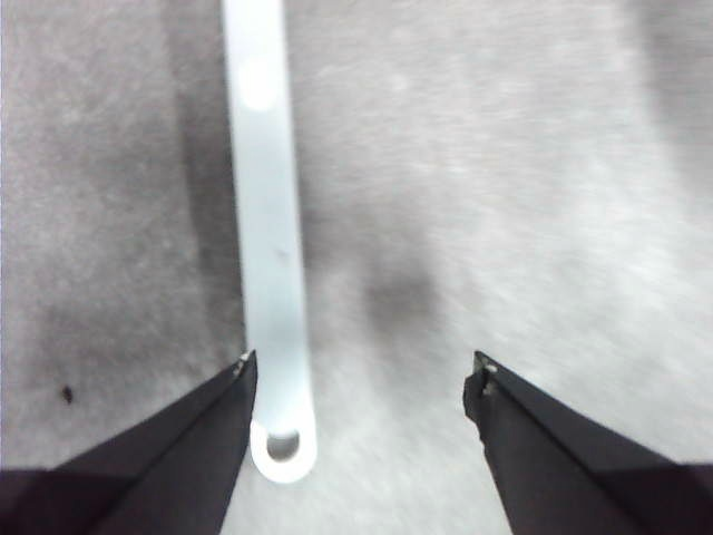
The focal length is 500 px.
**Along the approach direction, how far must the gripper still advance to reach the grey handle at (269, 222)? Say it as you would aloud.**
two inches

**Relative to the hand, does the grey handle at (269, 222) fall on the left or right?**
left

